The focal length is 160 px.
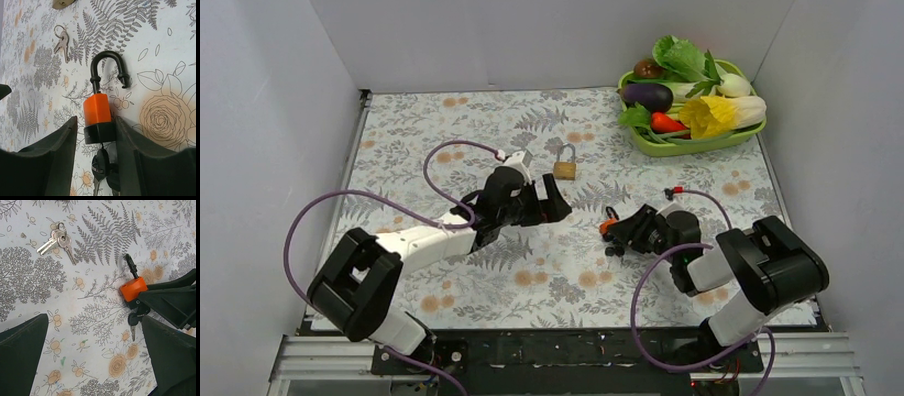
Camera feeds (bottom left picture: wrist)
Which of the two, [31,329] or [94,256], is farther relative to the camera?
[94,256]

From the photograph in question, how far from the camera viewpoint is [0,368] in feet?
0.25

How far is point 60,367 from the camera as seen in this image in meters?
0.22

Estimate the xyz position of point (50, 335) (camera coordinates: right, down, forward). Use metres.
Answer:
(-0.063, 0.049, 0.210)

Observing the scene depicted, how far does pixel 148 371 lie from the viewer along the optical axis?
1.096 feet

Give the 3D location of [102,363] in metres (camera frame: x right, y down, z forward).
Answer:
(0.008, 0.107, 0.262)

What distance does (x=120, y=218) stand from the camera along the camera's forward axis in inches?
10.83

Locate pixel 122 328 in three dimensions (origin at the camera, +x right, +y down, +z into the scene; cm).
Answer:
(4.4, 5.5, 28.6)

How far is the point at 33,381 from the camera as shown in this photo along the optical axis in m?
0.12

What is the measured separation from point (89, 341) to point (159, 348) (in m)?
0.15

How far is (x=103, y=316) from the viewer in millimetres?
260

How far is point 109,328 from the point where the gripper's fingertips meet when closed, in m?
0.12

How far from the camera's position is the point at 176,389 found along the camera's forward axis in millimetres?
86

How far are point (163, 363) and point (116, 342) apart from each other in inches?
7.06

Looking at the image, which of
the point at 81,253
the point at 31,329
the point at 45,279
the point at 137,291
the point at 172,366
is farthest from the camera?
the point at 137,291

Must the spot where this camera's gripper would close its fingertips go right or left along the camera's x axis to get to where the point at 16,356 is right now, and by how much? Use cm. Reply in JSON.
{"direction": "left", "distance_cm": 4.4}

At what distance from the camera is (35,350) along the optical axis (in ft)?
0.39

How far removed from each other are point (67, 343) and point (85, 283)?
9.0 cm

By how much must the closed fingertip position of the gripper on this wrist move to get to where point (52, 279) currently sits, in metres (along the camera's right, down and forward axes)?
(-0.057, -0.043, 0.060)

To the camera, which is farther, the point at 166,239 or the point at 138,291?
the point at 166,239

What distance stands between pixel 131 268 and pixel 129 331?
4.49 inches

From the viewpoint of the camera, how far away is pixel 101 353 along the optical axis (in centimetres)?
26.0

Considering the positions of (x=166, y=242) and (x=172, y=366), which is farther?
(x=166, y=242)

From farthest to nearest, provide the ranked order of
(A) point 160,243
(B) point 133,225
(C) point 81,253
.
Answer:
(A) point 160,243 → (B) point 133,225 → (C) point 81,253

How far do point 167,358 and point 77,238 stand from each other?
7.59 inches

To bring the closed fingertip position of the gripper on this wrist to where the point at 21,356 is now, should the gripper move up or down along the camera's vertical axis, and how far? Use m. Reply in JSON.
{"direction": "down", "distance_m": 0.017}

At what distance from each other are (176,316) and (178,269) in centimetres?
18.1
